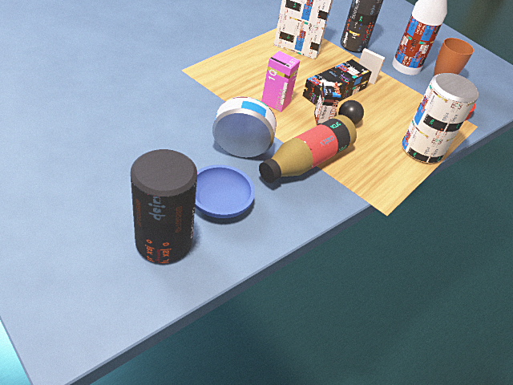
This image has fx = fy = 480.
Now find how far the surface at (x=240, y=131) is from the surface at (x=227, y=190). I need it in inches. 3.2
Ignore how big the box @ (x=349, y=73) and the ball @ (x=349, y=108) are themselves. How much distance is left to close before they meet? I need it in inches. 1.0
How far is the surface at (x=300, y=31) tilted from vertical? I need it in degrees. 0
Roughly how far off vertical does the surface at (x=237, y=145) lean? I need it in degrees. 0
